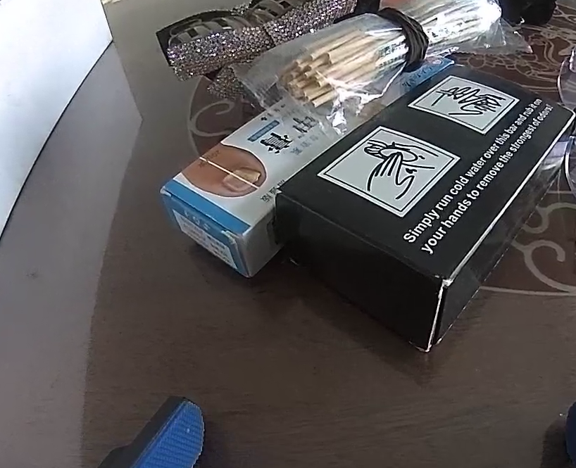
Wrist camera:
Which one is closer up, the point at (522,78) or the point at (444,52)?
the point at (444,52)
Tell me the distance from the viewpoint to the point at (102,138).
9 in
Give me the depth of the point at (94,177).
8 in
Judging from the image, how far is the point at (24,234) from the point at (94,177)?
2 in
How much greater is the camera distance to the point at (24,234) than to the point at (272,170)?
2 in
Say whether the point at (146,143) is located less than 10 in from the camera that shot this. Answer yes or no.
yes
